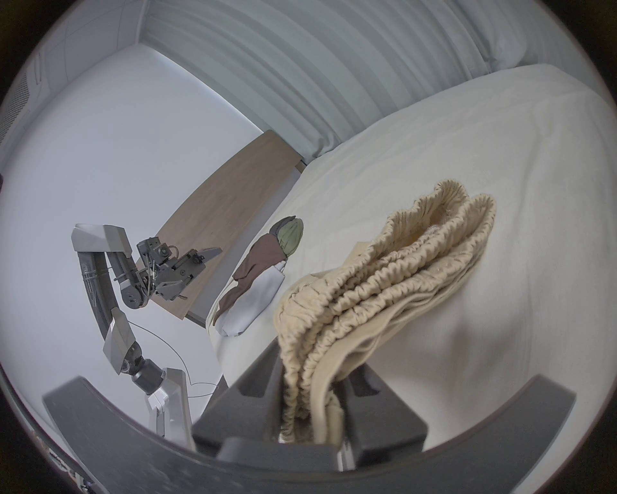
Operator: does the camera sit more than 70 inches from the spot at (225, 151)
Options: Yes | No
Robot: No
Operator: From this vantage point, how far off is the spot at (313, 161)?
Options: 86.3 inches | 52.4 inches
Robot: 52.4 inches
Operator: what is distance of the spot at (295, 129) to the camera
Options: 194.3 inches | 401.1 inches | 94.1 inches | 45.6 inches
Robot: 45.6 inches
